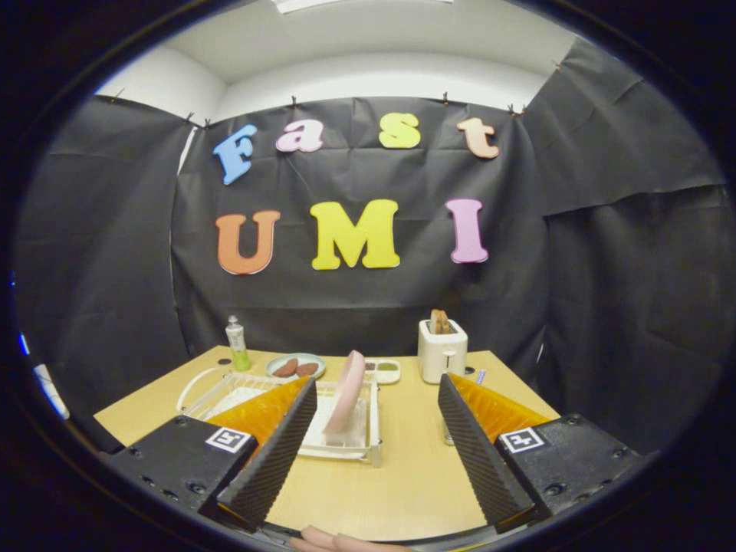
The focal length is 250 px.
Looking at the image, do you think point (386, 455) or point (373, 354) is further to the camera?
point (373, 354)

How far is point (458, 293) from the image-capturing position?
3.125ft

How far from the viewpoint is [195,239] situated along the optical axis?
3.034 ft

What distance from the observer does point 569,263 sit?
742 mm

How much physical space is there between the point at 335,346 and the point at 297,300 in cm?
26.7

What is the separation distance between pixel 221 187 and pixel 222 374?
35.86 inches

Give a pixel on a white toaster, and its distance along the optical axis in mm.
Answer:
[442, 350], 616 mm

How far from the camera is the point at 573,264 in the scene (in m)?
0.71

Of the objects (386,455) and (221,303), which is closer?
(386,455)

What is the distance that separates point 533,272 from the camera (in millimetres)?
895

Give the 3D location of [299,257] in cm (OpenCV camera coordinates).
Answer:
(-27.5, -8.7, 96.3)

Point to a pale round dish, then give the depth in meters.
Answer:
[296, 366], 0.731 meters

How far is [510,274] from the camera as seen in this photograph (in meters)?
0.93

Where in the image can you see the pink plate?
(346, 391)

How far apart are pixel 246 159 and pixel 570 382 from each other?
1778 mm

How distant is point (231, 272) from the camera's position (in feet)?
3.13

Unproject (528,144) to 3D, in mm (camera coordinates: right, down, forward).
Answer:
(784, -768, 856)

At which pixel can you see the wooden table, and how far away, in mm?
(413, 452), 340 mm

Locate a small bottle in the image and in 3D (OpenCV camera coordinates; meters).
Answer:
[237,345], at (-0.432, 0.255, 0.698)

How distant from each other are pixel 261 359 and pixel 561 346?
120.2cm

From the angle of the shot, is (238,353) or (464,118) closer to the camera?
(238,353)

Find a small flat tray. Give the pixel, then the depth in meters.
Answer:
[384,371], 0.721 meters

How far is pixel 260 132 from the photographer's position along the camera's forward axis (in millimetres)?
922
